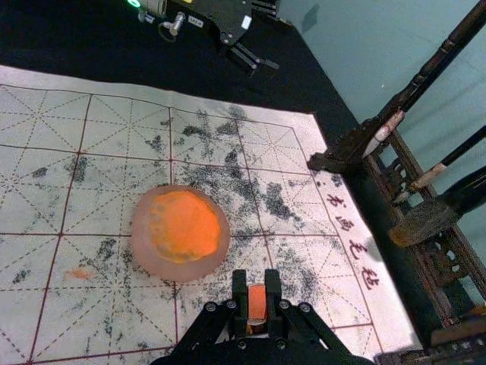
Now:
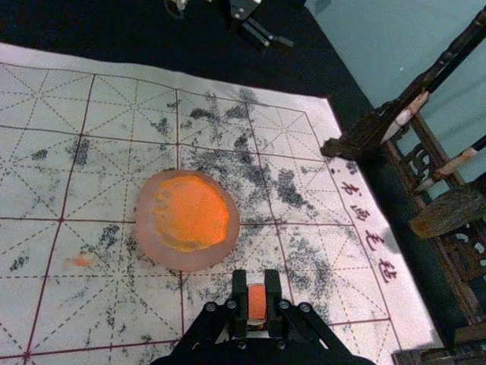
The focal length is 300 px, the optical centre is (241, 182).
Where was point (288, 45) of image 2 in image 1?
[274, 67]
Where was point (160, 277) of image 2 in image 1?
[155, 288]
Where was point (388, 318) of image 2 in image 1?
[370, 323]
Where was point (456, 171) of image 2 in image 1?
[428, 184]
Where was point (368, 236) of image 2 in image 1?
[352, 246]
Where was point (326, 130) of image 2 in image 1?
[313, 145]
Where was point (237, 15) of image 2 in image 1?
[226, 41]
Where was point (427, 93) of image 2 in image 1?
[402, 112]
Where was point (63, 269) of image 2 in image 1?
[63, 281]
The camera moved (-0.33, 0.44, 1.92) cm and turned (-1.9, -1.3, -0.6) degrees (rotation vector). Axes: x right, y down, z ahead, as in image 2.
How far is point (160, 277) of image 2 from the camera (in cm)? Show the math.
In image 1: (155, 288)
Lens distortion: small
With the camera's turn undone = (155, 288) rotated by (1.9, 1.3, 0.6) degrees = (162, 275)
Shift in x = 162 − 160 = 2 px, too small to triangulate
Depth ≈ 24.4 cm
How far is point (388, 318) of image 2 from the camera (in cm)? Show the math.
In image 1: (370, 323)
Lens distortion: small
With the camera's turn undone = (370, 323) rotated by (1.9, 1.3, 0.6) degrees = (375, 314)
Shift in x = 375 − 388 = -13 px
Pixels from centre = 375 − 241 = 134 px
Depth = (focal length × move right − pixels from centre × move ahead) ÷ shift = (300 × (-0.33) − 134 × 1.92) ÷ (-13) = (-99 − 257.28) ÷ (-13) = -356.28 ÷ (-13) = 27.4 cm
